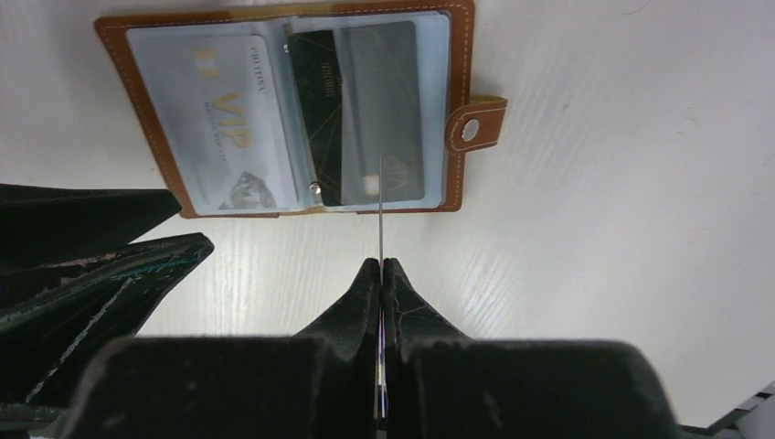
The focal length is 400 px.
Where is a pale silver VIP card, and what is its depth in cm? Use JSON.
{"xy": [206, 73], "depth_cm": 17.0}
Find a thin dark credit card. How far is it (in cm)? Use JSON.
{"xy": [311, 45], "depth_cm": 16.2}
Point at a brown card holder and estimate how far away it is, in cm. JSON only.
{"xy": [474, 118], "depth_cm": 17.8}
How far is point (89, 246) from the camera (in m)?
0.16
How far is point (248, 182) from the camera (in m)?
0.20
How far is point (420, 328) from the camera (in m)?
0.08
